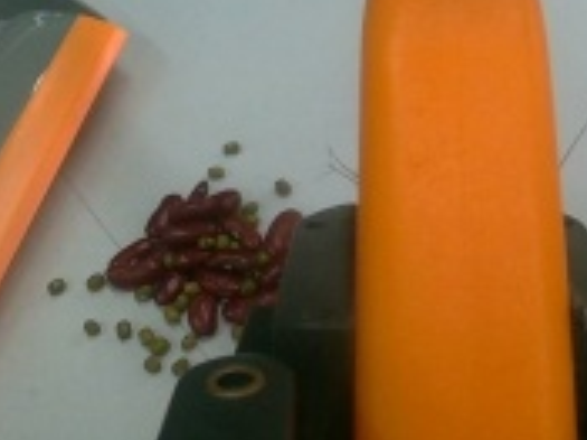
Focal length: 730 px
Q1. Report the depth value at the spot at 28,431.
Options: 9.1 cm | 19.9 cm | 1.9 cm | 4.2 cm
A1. 19.9 cm

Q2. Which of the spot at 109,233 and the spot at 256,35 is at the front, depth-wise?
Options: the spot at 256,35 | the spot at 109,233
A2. the spot at 109,233

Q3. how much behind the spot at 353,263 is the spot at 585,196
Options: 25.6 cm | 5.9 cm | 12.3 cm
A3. 12.3 cm

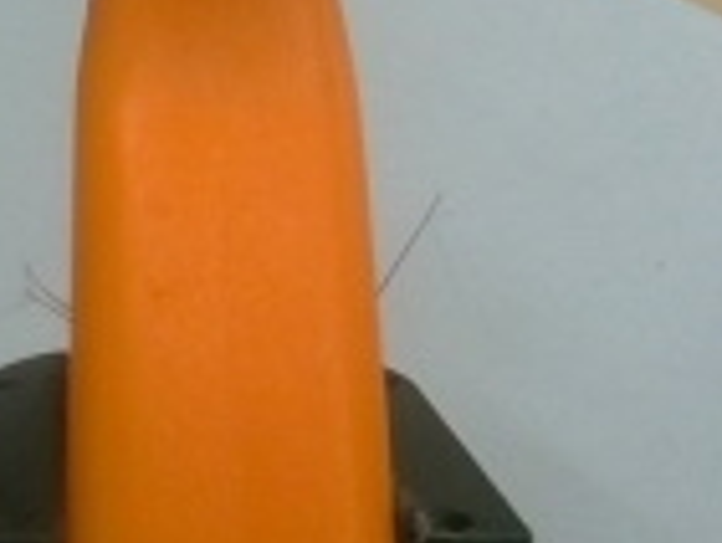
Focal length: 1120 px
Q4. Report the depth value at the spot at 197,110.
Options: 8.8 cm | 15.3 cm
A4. 8.8 cm

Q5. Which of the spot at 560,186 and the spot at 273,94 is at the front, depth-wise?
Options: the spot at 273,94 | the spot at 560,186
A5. the spot at 273,94

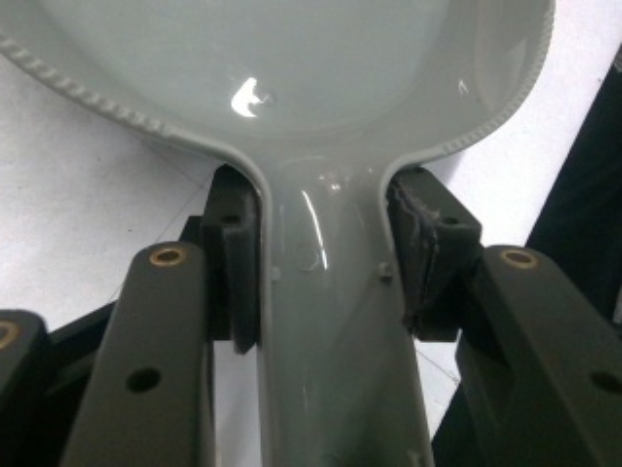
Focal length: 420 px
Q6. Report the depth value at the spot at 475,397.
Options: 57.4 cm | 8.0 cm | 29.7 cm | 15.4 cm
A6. 8.0 cm

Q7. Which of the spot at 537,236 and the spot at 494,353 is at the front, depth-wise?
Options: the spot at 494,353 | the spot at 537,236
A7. the spot at 494,353

